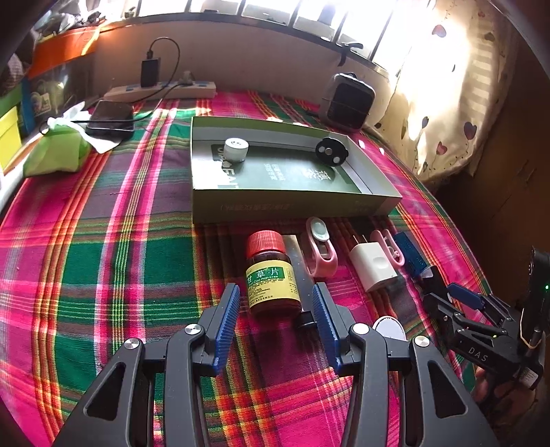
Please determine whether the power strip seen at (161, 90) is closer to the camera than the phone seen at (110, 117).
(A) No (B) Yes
A
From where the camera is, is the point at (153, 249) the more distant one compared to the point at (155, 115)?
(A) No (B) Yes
A
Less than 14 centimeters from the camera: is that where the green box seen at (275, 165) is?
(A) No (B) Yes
A
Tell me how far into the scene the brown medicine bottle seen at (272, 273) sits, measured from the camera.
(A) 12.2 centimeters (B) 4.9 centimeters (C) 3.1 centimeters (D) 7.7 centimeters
A
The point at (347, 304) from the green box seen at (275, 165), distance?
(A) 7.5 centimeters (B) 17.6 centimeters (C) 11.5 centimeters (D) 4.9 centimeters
B
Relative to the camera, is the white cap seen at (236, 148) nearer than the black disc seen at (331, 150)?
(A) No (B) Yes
B
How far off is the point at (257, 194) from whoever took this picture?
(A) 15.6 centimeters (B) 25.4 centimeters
A
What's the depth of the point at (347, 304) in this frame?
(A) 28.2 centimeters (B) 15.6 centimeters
B
